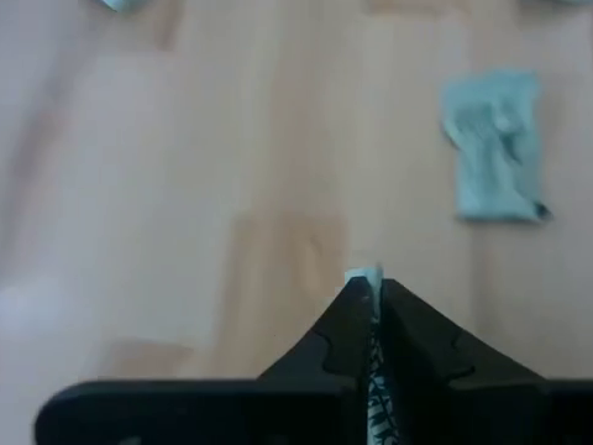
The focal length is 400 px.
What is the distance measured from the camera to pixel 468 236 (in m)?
0.130

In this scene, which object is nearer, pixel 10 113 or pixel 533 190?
pixel 533 190

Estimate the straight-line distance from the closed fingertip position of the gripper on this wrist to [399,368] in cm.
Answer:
3.0

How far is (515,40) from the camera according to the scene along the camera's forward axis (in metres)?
0.148

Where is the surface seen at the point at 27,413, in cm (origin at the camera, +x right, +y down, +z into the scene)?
(-9.5, 6.8, 15.2)

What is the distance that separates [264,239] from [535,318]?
9.4 centimetres

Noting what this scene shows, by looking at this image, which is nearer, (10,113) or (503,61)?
(503,61)

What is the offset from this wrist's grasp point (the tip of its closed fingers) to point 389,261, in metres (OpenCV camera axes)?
(0.010, -0.007, 0.027)

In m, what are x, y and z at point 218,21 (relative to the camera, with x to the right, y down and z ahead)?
(-0.036, -0.093, 0.189)

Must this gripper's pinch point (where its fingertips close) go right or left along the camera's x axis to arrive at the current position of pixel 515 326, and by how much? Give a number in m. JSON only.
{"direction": "right", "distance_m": 0.047}

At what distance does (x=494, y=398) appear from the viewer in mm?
41

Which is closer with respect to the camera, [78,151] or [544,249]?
[544,249]

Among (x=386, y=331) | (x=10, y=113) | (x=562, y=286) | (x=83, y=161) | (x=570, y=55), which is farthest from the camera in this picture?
(x=10, y=113)

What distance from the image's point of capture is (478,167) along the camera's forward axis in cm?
13.3

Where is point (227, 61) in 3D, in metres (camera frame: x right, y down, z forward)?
(-0.030, -0.071, 0.180)

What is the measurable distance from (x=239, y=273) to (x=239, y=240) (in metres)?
0.013

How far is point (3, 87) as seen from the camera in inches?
8.27

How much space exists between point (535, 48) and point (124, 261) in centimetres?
17.9

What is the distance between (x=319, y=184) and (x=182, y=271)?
60 mm

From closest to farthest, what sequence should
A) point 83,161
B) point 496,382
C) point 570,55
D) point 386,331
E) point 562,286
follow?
point 496,382 < point 386,331 < point 562,286 < point 570,55 < point 83,161

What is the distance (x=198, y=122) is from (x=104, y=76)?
0.194ft

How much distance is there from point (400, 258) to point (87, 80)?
167 mm

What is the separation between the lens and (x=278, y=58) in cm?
17.3

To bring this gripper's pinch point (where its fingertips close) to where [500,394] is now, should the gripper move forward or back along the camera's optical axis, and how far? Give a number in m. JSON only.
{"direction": "back", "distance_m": 0.068}

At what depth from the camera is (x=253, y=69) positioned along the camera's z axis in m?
0.175

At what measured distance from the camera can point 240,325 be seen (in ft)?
0.463

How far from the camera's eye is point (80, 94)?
0.642 feet
